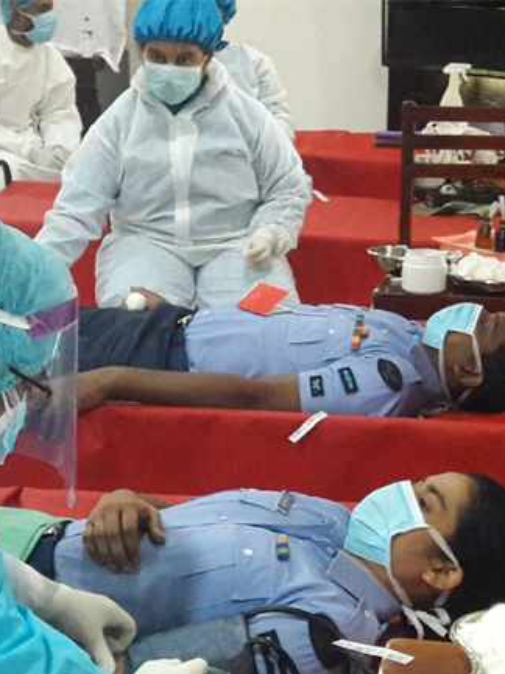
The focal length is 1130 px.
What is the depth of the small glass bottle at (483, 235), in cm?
302.3
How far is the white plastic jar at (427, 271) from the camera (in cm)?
268.2
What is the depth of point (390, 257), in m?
2.916
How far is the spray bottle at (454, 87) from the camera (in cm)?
451.4
